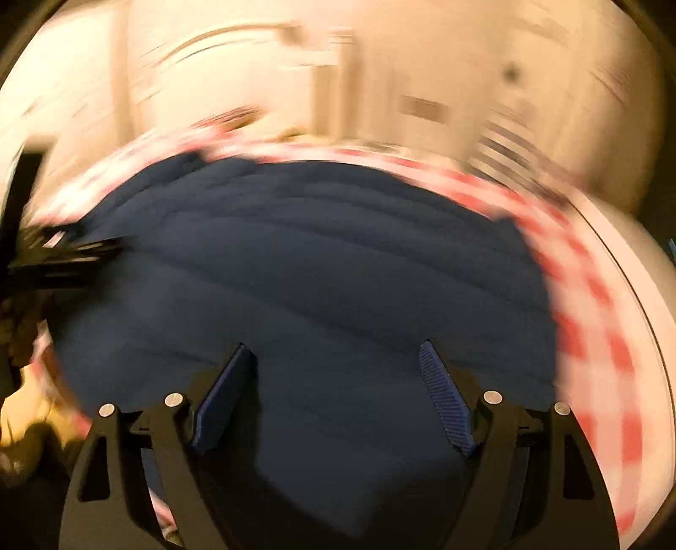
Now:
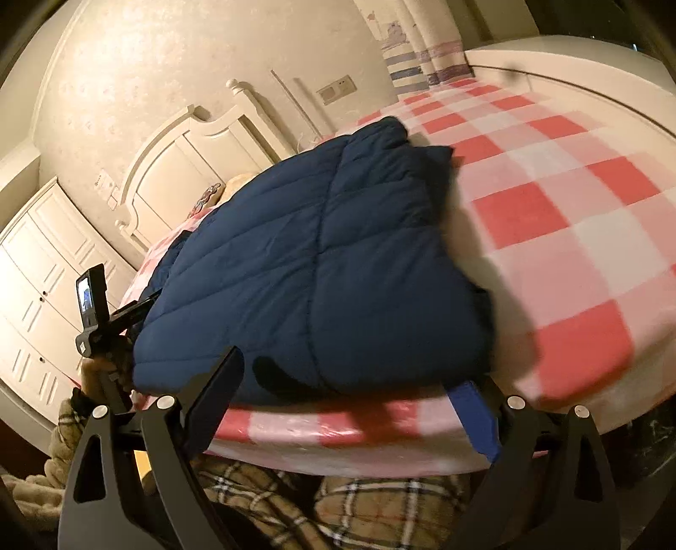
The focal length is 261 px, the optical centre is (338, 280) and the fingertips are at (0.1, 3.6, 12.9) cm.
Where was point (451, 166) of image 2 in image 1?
[557, 347]
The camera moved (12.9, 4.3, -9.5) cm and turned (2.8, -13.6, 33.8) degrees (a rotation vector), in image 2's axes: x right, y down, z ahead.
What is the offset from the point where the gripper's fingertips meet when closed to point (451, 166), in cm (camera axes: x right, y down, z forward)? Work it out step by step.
Match in image 1: (557, 347)
Lens distortion: too large to triangulate
Depth ~ 20.4 cm
Right of the camera ~ 10.1 cm
Down from the camera ~ -10.3 cm
From the fingertips = (right, down, depth) - fingertips = (10.1, -10.3, 20.4) - (0.1, 3.6, 12.9) = (10.0, -13.9, 7.5) cm
Would the fingertips close on that exact spot? no
